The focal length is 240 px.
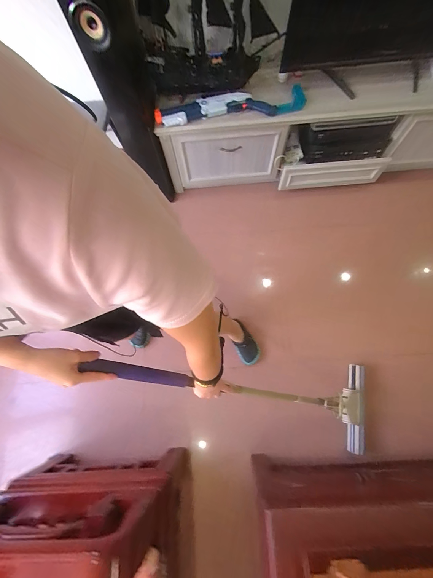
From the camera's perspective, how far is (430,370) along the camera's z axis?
1204mm

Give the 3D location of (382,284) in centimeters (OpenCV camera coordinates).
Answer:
(94.8, -2.5, 136.9)

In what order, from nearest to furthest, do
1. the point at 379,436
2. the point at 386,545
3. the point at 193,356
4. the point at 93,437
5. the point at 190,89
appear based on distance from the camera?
the point at 193,356
the point at 386,545
the point at 190,89
the point at 379,436
the point at 93,437

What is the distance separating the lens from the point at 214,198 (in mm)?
1507

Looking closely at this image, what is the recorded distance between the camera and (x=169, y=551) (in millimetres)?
790

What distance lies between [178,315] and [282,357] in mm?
1180

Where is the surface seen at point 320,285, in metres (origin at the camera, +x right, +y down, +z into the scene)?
(0.684, -0.021, 1.580)

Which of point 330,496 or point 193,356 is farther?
point 330,496

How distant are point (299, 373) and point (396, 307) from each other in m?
0.68

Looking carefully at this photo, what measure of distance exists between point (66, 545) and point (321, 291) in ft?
5.16

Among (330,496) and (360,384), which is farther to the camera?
(360,384)

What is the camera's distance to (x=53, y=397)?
2156 mm

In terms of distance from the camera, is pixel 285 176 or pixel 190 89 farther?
pixel 285 176

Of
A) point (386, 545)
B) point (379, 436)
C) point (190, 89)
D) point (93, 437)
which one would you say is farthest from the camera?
point (93, 437)

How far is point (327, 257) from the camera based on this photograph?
1517 mm

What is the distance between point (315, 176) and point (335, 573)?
1603 millimetres

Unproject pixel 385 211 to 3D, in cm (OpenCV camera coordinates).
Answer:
(91.5, -41.9, 129.5)

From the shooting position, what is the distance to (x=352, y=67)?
111.1 cm

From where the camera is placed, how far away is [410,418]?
3.902ft

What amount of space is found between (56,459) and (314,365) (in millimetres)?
1315

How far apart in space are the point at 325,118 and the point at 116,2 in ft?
3.23

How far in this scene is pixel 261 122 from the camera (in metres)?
1.15

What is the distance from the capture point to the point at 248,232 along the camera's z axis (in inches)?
60.23
